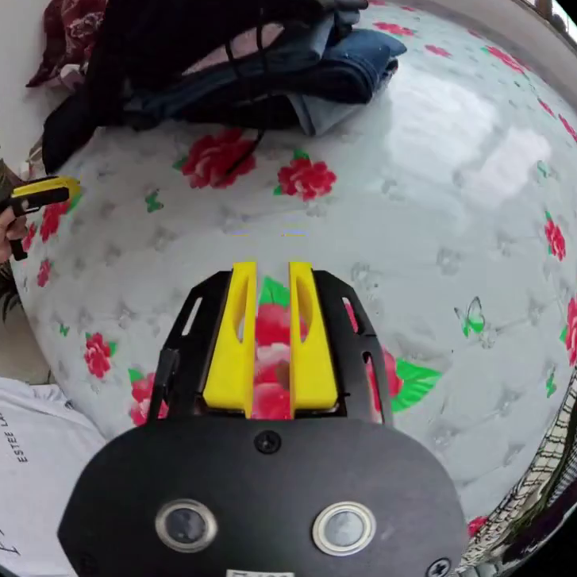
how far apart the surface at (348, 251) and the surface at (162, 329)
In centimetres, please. The distance is about 29.3 centimeters.
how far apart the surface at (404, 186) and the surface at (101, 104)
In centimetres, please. The distance is about 74.5 centimeters.
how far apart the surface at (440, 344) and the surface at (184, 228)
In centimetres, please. The distance is about 41.1 centimeters.
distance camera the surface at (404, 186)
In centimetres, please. I'd say 29.2 centimeters.
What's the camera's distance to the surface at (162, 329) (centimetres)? 29.9 centimeters from the camera.
